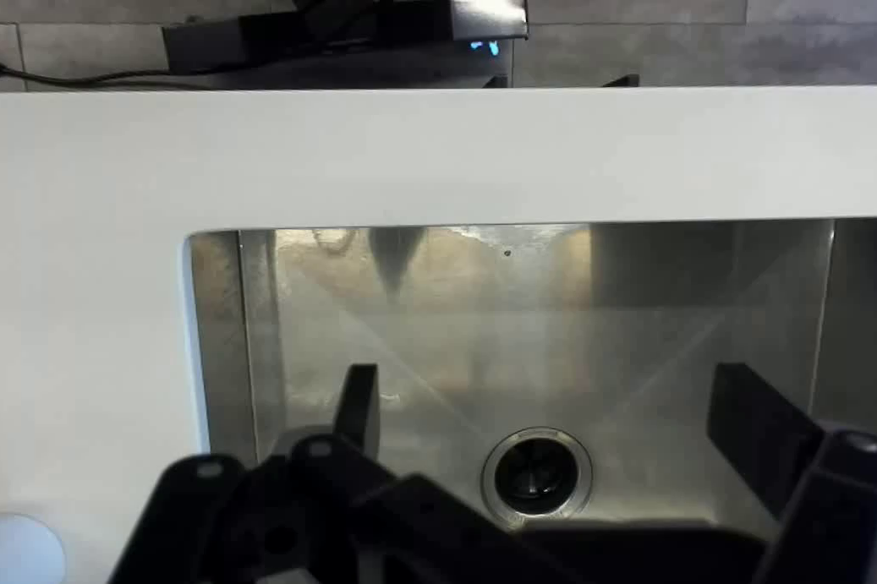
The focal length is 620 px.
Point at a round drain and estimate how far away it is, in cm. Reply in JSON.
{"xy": [538, 470], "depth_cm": 64.0}
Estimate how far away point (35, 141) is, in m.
0.376
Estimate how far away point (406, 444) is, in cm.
62.1
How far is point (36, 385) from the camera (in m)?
0.412
